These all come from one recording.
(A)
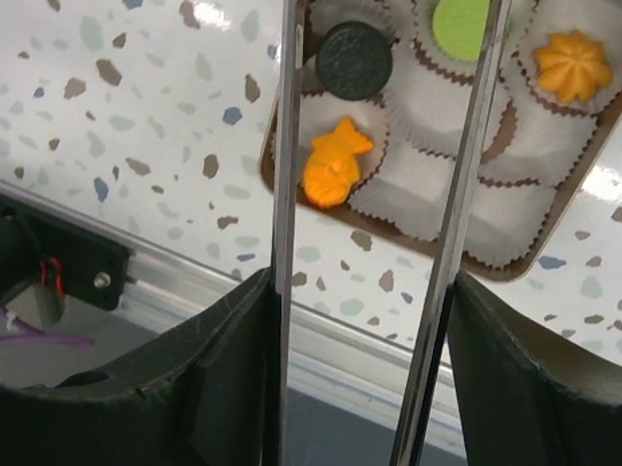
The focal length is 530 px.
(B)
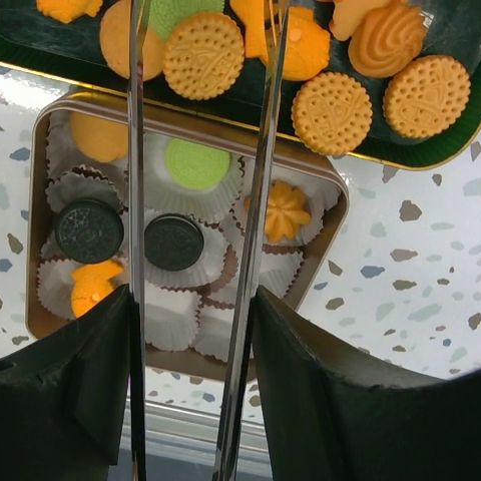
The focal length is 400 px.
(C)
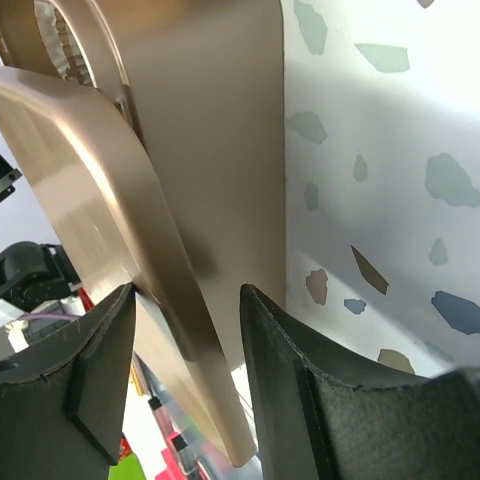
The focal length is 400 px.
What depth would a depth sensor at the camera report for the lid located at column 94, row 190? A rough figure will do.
It's roughly 105 millimeters from the lens.

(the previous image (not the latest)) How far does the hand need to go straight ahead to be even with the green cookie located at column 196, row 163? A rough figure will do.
129 millimeters more.

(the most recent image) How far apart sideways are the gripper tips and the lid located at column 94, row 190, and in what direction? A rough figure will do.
Probably 25 millimeters to the left.

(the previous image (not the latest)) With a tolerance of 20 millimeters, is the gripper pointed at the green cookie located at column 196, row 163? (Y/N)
N.

